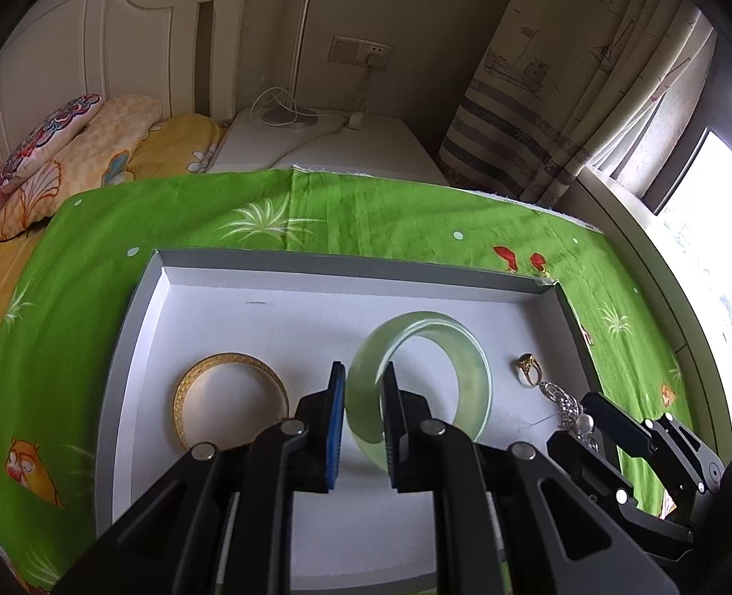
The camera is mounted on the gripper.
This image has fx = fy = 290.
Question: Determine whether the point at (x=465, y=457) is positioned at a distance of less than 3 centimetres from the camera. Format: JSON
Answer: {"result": false}

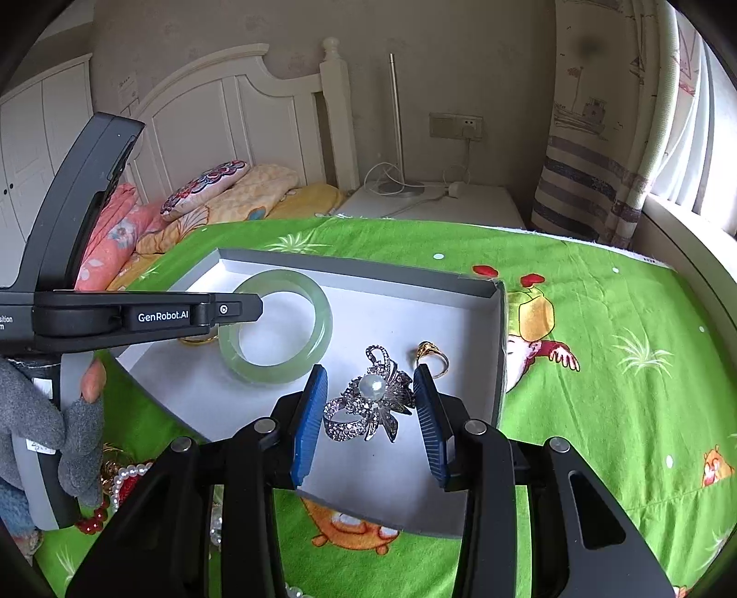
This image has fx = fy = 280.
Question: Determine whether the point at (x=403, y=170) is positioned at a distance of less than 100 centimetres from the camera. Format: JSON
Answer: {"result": true}

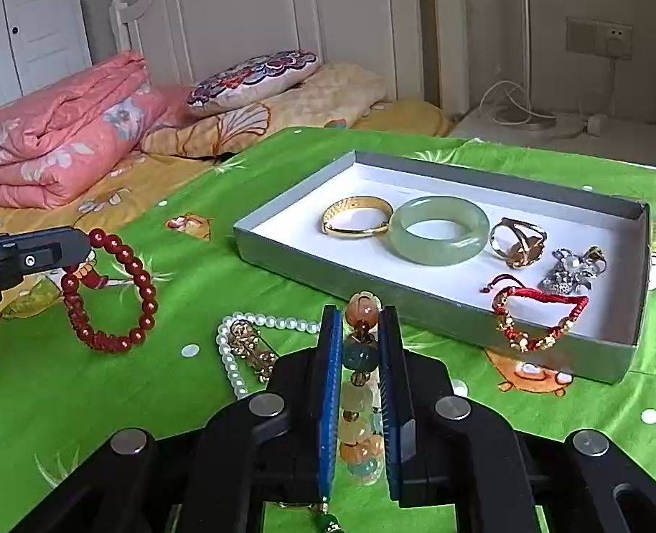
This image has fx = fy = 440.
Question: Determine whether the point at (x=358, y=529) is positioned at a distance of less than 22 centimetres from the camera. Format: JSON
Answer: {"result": true}

